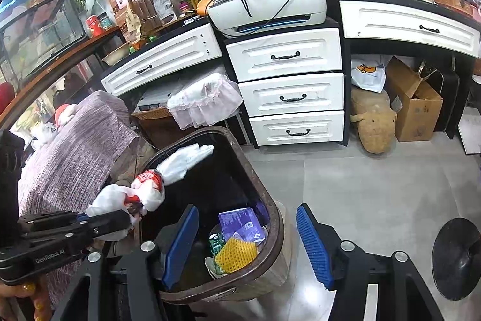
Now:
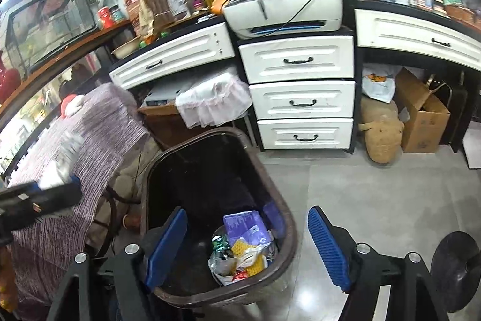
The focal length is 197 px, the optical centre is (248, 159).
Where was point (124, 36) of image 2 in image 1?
[114, 43]
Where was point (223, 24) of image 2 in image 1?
[208, 25]
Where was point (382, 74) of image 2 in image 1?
[372, 65]
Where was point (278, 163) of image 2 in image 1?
[272, 159]
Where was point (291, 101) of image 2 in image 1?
[281, 97]
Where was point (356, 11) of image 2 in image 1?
[341, 2]
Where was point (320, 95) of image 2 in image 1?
[309, 88]
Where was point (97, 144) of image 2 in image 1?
[89, 150]
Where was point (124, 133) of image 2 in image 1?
[116, 138]
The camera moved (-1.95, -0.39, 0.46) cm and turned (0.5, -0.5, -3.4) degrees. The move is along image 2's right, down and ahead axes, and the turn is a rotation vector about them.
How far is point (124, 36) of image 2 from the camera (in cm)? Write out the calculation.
Match in image 1: (114, 43)
Lens distortion: too large to triangulate
Depth: about 109.1 cm
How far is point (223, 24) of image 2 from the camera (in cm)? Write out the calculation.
Match in image 1: (208, 25)
Lens distortion: too large to triangulate
Depth: about 60.1 cm
